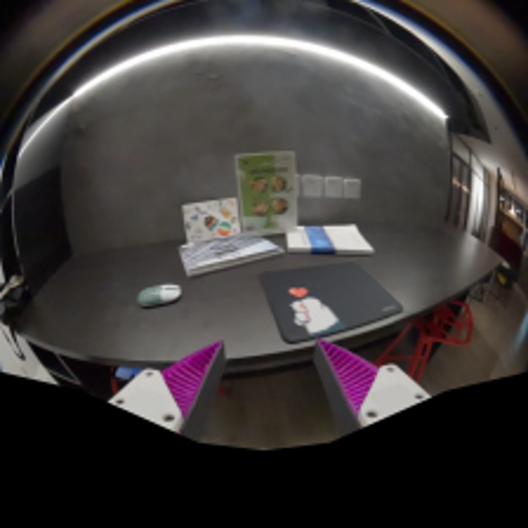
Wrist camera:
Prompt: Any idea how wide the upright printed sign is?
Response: Close to 21.7 cm.

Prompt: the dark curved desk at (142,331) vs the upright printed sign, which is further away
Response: I'd go with the upright printed sign.

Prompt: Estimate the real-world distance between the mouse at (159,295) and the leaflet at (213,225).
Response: roughly 41.3 cm

